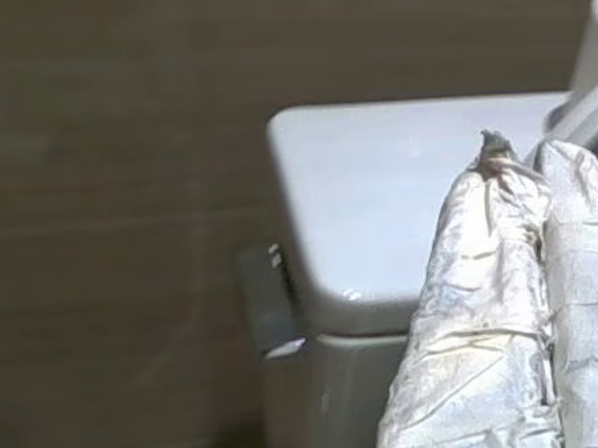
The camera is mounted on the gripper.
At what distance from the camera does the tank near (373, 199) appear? Roughly 490mm from the viewpoint.
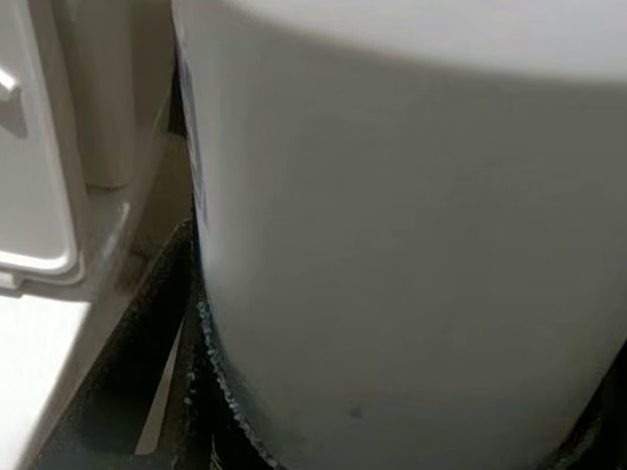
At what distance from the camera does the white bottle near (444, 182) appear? Roughly 53mm from the viewpoint.
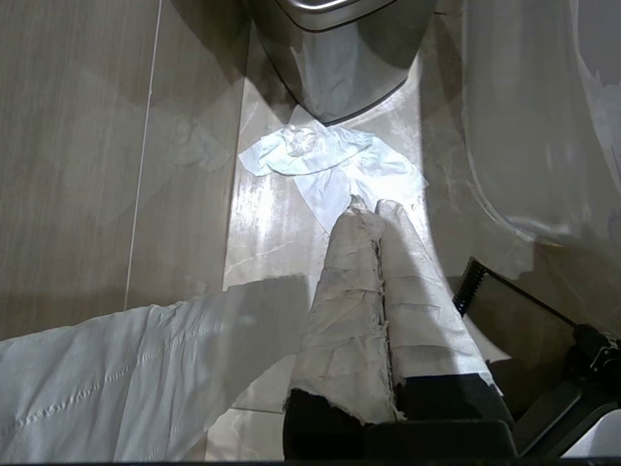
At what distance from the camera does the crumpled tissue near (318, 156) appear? Roughly 634mm from the viewpoint.
